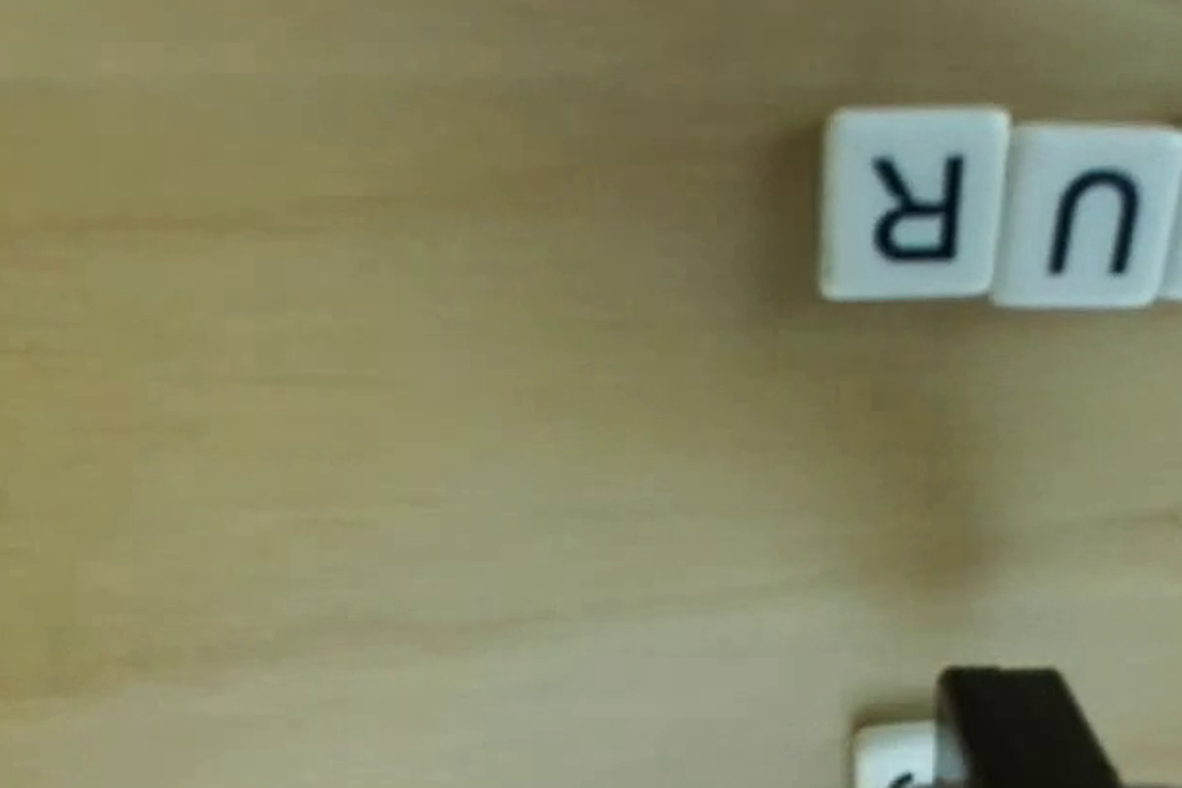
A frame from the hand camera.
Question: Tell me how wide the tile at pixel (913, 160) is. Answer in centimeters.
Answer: About 1.8 centimeters

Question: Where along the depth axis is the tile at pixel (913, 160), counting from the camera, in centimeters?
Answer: About 14.3 centimeters

